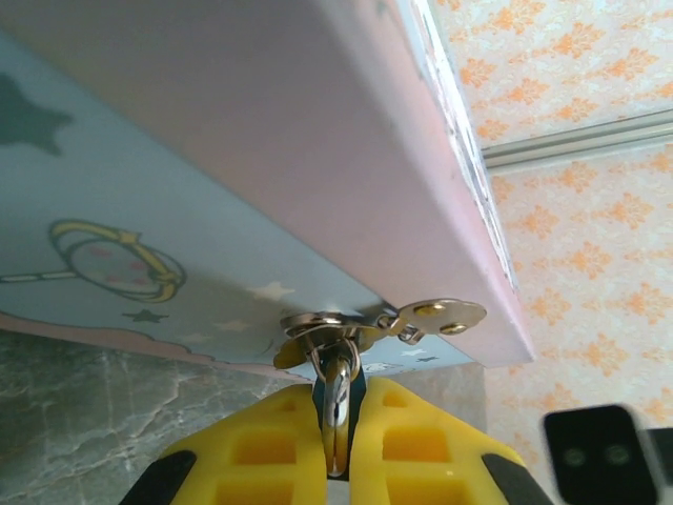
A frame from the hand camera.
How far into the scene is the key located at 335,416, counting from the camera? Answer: 7.0cm
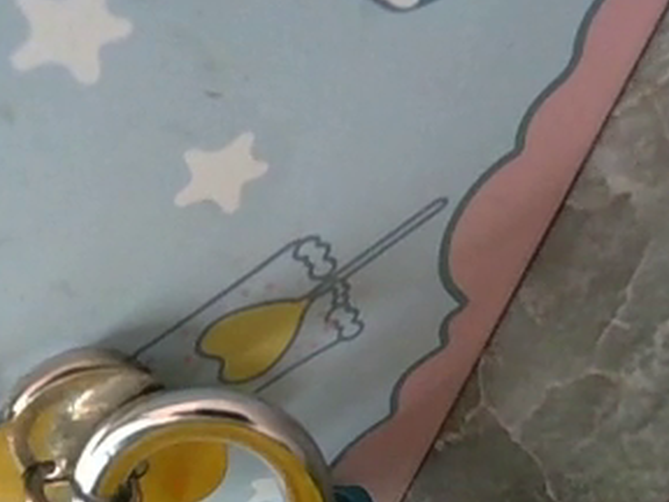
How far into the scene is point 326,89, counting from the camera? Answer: 7.0cm
